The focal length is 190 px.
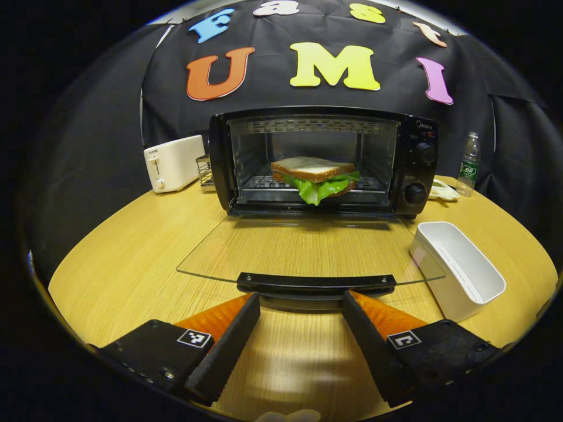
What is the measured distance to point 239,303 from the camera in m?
0.120

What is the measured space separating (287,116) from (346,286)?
9.05 inches

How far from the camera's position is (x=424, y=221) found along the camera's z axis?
10.08 inches

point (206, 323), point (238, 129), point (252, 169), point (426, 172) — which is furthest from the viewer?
point (252, 169)

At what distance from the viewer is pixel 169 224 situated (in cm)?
31.4

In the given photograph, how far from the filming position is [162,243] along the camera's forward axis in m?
0.260

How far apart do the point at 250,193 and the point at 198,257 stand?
137 millimetres

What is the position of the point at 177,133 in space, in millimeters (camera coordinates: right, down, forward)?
(-437, -359, 623)

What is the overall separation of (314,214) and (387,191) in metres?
0.121

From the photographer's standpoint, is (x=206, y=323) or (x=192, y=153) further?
(x=192, y=153)

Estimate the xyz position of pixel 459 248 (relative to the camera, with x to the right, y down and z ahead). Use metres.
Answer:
(0.216, 0.052, 0.146)

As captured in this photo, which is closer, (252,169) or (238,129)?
(238,129)

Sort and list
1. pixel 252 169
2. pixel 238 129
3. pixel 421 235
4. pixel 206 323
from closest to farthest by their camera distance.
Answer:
pixel 206 323
pixel 421 235
pixel 238 129
pixel 252 169

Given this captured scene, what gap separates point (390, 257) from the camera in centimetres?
19.8

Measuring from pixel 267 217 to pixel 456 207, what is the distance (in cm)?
41.7

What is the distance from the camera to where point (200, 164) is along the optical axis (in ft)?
1.449

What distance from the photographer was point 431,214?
27.2 centimetres

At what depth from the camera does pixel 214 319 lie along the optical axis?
0.093 meters

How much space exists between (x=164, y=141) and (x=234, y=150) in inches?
25.22

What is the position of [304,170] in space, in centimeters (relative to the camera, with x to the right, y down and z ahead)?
(3.1, -6.4, 25.2)

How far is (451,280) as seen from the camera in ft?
0.335

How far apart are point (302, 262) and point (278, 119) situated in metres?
0.212

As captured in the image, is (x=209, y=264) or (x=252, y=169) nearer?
(x=209, y=264)
